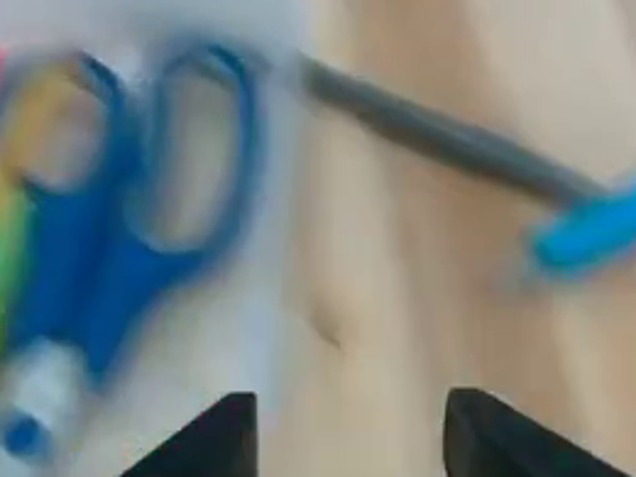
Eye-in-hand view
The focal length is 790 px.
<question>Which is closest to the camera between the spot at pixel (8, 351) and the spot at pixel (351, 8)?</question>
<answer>the spot at pixel (8, 351)</answer>
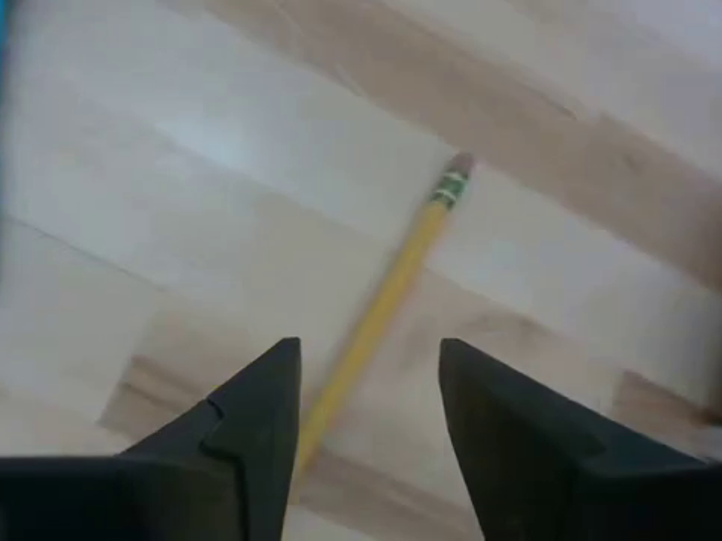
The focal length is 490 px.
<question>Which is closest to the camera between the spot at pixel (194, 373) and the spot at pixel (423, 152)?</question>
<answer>the spot at pixel (194, 373)</answer>
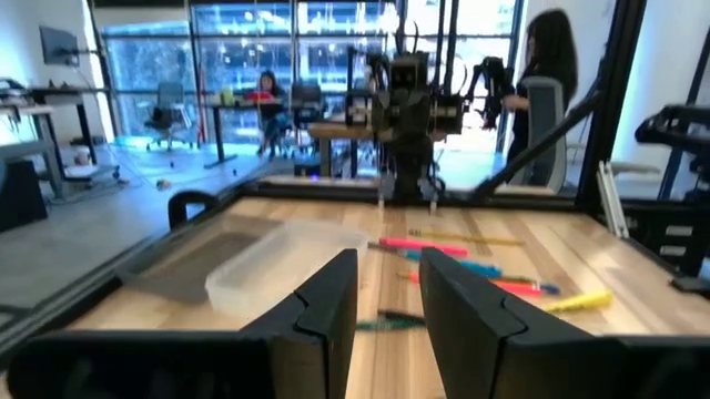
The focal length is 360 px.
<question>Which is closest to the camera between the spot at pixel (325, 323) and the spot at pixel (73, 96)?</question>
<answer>the spot at pixel (325, 323)</answer>
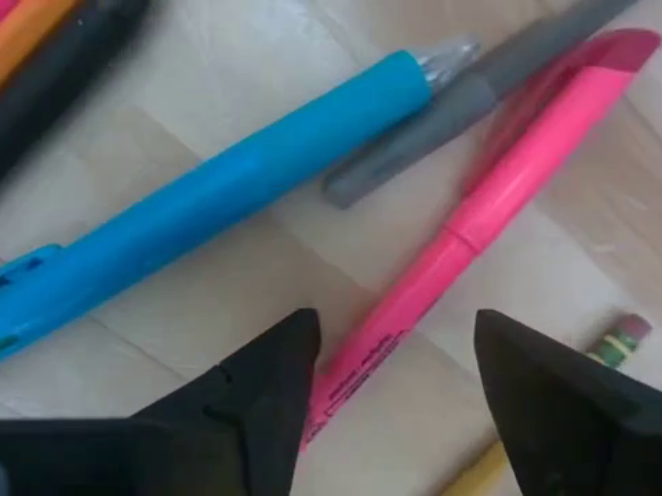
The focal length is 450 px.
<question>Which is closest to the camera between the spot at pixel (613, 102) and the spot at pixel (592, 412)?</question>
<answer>the spot at pixel (592, 412)</answer>
